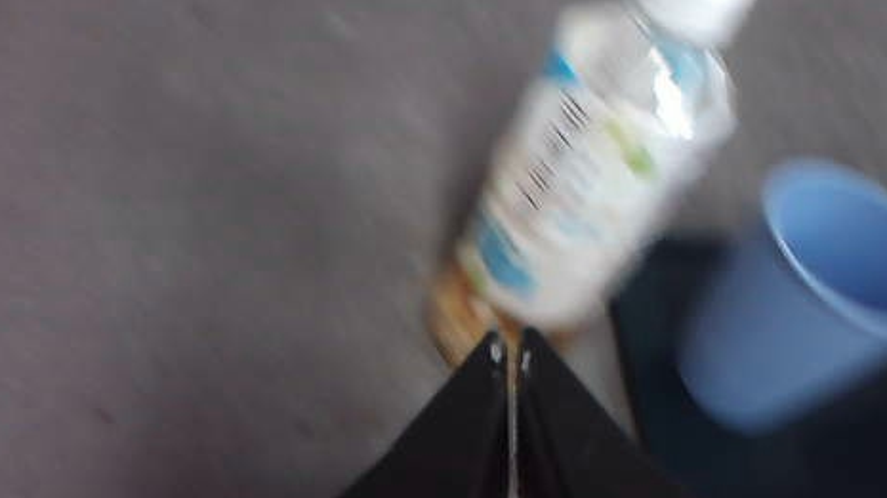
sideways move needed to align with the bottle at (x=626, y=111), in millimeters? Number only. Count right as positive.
+35
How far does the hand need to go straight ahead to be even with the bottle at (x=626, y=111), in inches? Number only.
6.0
